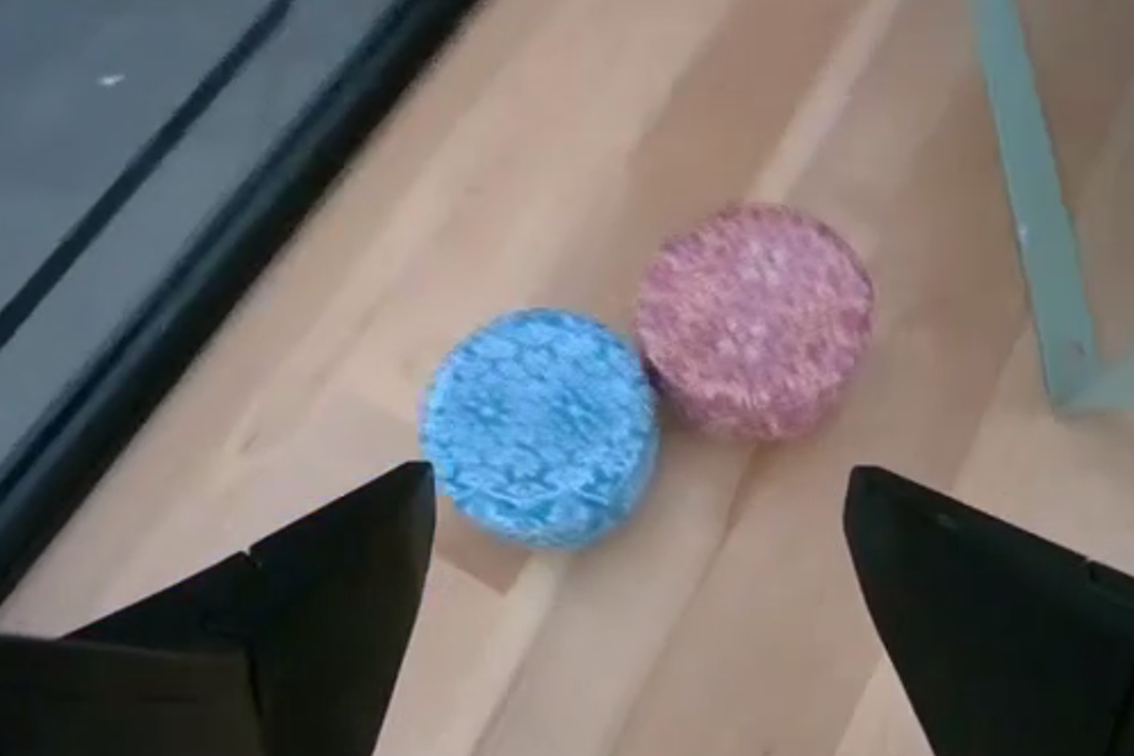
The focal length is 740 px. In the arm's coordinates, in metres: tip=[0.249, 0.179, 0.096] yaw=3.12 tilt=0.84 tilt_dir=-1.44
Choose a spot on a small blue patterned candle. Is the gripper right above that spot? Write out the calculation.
Small blue patterned candle: at (540, 429)
Where the gripper would land: (673, 612)
Gap right in the picture ≈ -0.030 m
Gap up in the picture ≈ 0.040 m
Picture right, in the arm's axes = (cos(yaw), sin(yaw)) = (cos(3.12), sin(3.12)) = (-1.000, 0.022)
Picture up, in the arm's axes = (-sin(yaw), cos(yaw)) = (-0.022, -1.000)
Move = gap right × picture right + gap up × picture up = -0.030 × (-1.000, 0.022) + 0.040 × (-0.022, -1.000) = (0.029, -0.041) m
Goal = tip + move = (0.249, 0.179) + (0.029, -0.041) = (0.278, 0.138) m
Length of the move = √(0.029² + (-0.041)²) = 0.050 m
Lined up (within 0.02 m)? 0.050 ≥ 0.02, so no
